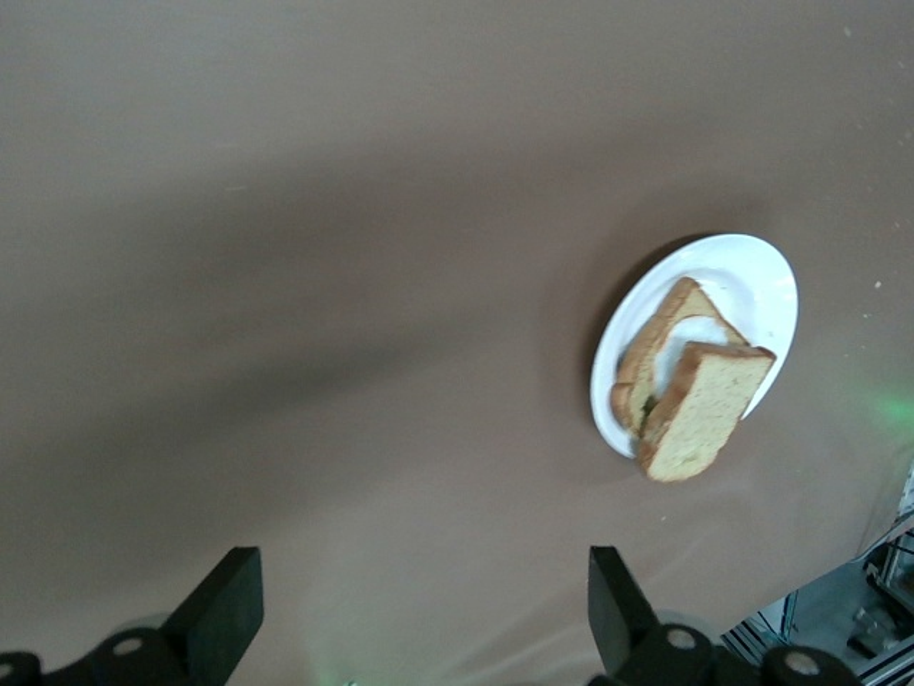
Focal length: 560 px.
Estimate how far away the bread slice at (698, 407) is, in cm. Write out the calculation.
True size ≈ 13.8 cm
Edges: (657, 479), (734, 347)
Size in the image = √((734 − 657)² + (479 − 347)²) = 153 px
Depth = focal length × true size / size in the image = 560 × 13.8 / 153 = 50.5 cm
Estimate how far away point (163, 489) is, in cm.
40.1
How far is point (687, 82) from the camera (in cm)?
41.9
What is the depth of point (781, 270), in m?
0.49
